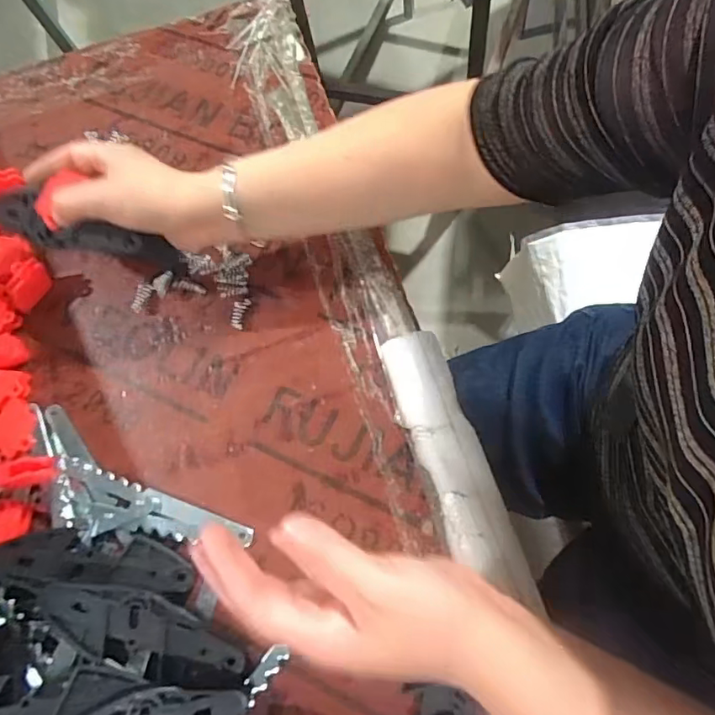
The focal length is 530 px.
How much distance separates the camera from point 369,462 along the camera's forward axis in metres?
0.39

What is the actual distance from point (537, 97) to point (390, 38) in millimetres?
1256

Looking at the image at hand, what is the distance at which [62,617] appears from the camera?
1.163 ft

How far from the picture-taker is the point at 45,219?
1.303 ft

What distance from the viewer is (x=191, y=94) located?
0.51 meters

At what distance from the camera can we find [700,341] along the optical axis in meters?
0.23

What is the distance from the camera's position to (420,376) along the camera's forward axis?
38.9 cm

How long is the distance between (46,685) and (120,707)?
0.208 feet

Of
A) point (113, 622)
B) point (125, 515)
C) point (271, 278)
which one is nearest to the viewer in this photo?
point (113, 622)

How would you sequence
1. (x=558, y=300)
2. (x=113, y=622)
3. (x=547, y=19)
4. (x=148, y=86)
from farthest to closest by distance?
(x=547, y=19) → (x=558, y=300) → (x=148, y=86) → (x=113, y=622)

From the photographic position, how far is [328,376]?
1.344 ft

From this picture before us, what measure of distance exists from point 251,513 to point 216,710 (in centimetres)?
10.7

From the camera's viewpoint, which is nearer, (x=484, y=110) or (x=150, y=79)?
(x=484, y=110)

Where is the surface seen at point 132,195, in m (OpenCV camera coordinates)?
(-0.152, -0.111, 0.367)

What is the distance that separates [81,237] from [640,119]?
1.216ft

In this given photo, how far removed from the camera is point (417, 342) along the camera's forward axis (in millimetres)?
400

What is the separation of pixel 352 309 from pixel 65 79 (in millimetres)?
387

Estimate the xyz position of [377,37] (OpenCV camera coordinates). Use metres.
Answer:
(0.049, -0.785, 1.231)

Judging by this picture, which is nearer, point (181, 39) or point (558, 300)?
point (181, 39)

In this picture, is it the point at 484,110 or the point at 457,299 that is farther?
the point at 457,299

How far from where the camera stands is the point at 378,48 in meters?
1.26

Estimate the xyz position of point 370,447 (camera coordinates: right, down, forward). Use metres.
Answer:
(0.011, 0.063, 0.391)

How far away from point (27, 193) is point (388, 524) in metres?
0.35
